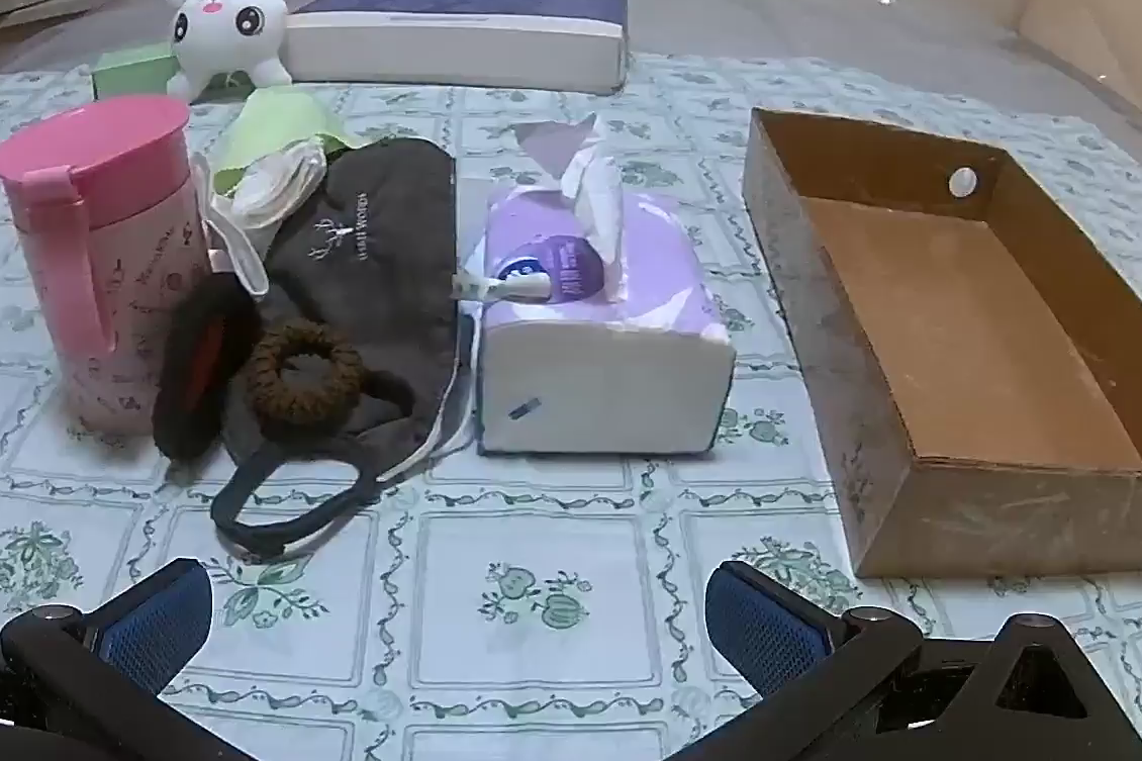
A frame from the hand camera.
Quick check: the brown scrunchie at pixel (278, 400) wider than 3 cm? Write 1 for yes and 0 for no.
1
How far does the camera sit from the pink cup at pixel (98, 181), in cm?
26.1 cm, roughly.
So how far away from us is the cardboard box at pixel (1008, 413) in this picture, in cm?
It's roughly 32.5 cm from the lens.
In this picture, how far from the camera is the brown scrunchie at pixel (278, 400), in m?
0.301 m.
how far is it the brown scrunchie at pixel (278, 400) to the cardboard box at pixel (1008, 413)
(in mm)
Just about 366 mm.
